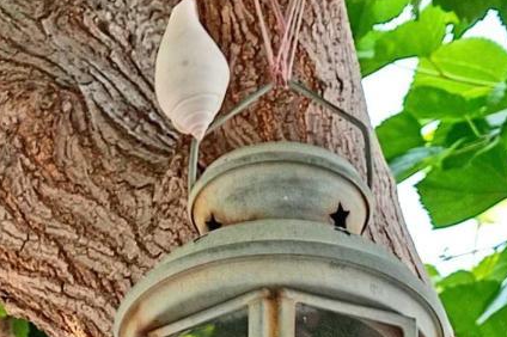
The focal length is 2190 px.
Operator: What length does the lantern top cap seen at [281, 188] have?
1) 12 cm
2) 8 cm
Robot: 2
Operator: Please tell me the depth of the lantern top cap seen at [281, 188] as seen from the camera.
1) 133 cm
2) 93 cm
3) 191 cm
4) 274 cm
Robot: 2
